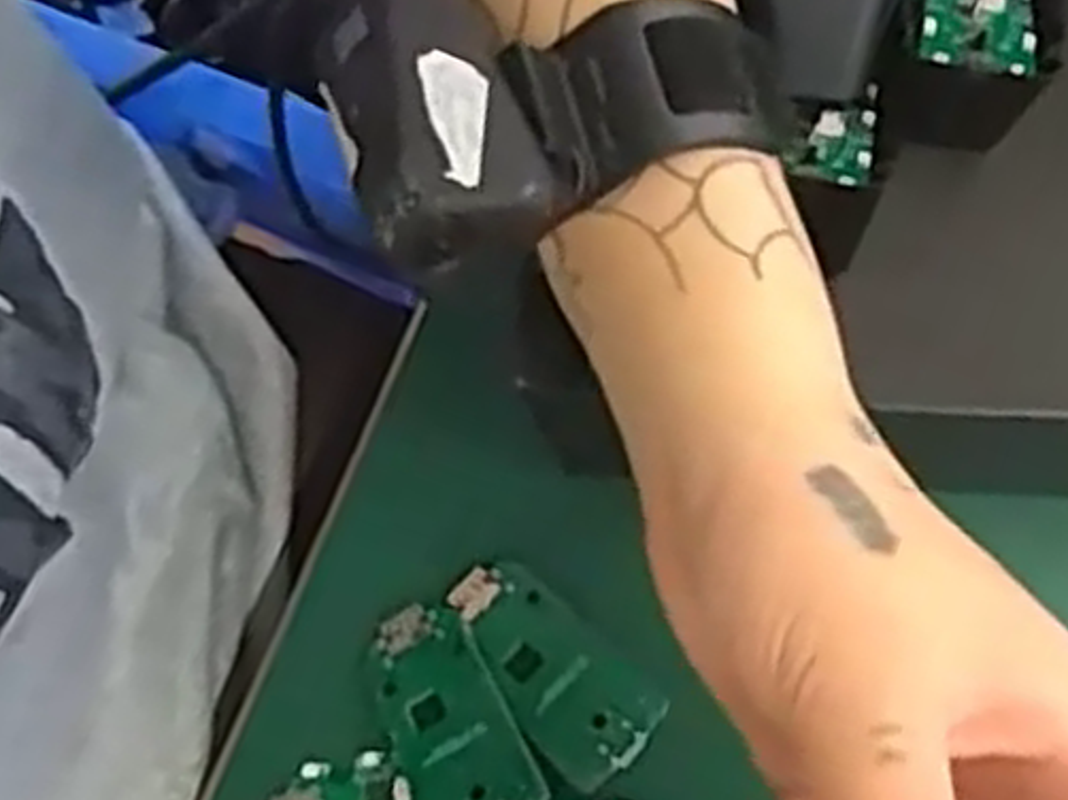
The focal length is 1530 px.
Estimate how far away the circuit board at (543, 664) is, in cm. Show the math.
Endpoints: (457, 582), (635, 761)
Real size ≈ 6.6 cm
Apparent size = √((635 − 457)² + (761 − 582)²) = 252 px
Depth = focal length × real size / apparent size = 1530 × 6.6 / 252 = 40.1 cm
